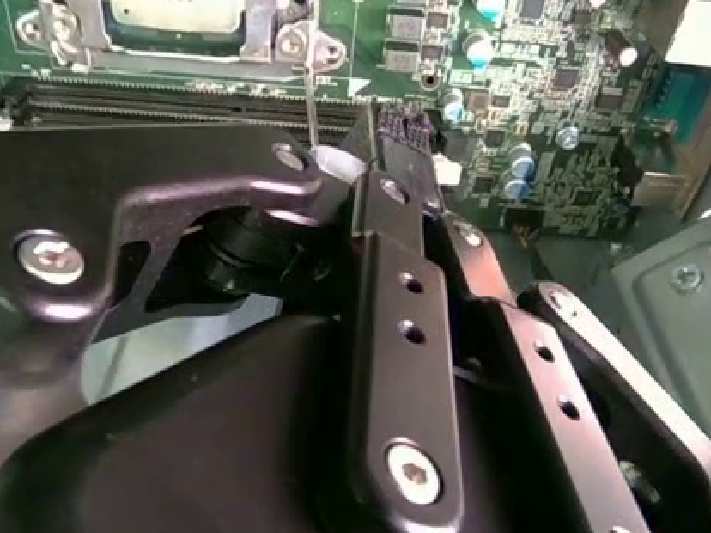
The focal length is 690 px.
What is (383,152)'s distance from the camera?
147 millimetres

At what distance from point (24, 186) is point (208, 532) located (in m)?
0.05

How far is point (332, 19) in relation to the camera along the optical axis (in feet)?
0.68

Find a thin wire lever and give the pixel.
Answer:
(309, 102)

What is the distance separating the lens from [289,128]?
9.03 inches

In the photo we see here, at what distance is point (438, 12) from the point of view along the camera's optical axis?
0.673 ft

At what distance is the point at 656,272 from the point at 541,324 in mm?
99

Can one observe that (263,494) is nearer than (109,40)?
Yes

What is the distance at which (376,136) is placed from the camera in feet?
0.50

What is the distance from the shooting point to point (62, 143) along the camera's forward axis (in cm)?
8.9

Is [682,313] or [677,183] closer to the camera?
[682,313]

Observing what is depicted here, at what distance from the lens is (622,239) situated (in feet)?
0.85

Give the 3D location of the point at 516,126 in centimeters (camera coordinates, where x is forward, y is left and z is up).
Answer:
(23.0, -5.3, 4.7)

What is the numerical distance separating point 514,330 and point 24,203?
0.230ft

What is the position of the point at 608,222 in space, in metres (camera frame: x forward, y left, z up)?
(0.256, -0.094, 0.016)

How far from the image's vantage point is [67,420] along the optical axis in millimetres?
66

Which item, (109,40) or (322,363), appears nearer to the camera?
(322,363)

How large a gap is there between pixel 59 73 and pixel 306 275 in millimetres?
146
